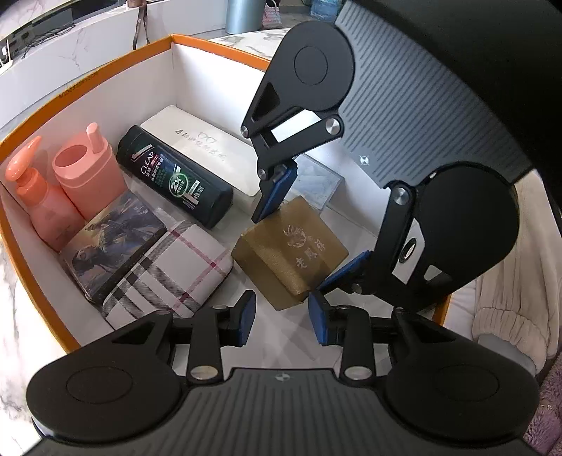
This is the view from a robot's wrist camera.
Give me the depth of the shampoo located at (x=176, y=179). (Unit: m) The depth is 0.206 meters.
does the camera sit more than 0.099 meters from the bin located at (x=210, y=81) Yes
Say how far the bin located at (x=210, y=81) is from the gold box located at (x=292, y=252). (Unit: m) About 0.176 meters, straight-line.
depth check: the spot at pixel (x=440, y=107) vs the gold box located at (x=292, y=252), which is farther The gold box located at (x=292, y=252), by depth.
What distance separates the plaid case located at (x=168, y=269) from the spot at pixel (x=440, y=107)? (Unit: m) I'd say 0.189 meters.
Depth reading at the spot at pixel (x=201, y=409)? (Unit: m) Maybe 0.045 meters.
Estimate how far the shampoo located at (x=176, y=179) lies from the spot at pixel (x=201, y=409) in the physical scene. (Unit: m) Close to 0.194 meters.
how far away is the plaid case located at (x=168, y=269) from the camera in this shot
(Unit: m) Depth: 0.180 meters.
